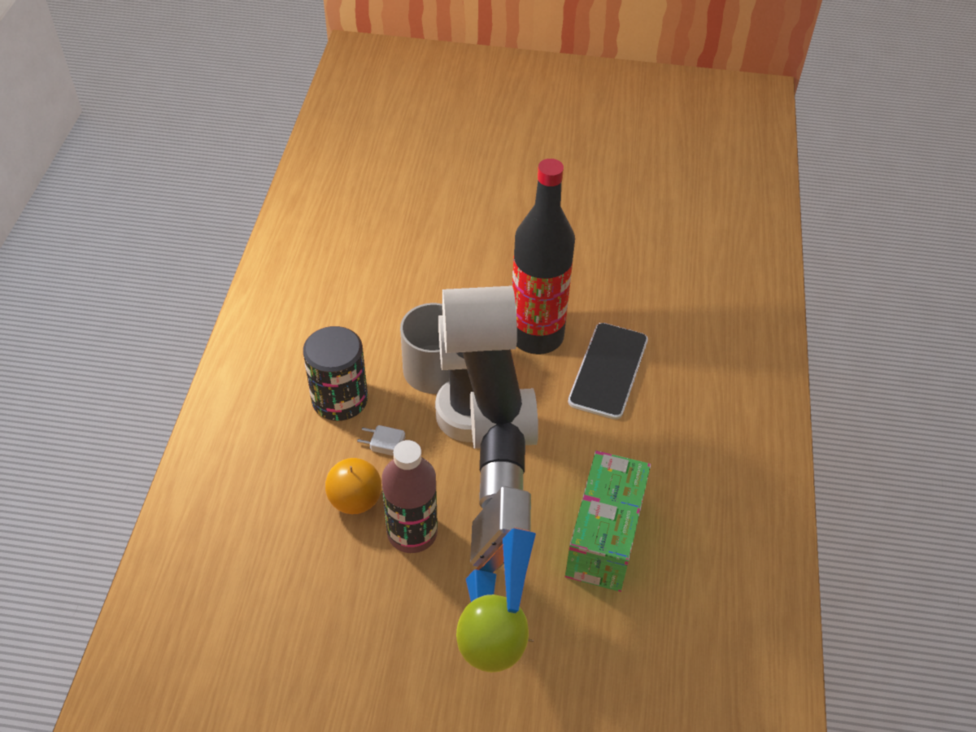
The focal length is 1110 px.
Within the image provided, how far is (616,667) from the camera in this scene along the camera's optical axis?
1.230 metres

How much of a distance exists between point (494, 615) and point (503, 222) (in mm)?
742

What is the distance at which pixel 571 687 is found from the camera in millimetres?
1214

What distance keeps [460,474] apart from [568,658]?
0.273 m

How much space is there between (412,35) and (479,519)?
1.070 metres

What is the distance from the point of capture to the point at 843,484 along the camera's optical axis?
2.211 m

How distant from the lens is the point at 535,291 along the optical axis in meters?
1.416

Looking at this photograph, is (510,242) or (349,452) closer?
(349,452)

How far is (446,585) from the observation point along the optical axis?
4.231ft

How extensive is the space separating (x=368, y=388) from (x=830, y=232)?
159.0 centimetres

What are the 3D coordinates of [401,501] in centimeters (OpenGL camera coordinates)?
(-9.6, -15.0, -122.7)

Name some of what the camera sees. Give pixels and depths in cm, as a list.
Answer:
- bottle [410, 499]: 122.4 cm
- plug [384, 439]: 139.9 cm

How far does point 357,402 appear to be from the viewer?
1418mm

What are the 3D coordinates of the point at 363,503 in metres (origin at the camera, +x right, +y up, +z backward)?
(-0.147, -0.164, -1.312)

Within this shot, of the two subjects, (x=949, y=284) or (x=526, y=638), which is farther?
(x=949, y=284)

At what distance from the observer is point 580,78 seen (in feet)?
6.240

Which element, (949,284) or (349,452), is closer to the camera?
(349,452)

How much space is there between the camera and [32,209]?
2661mm
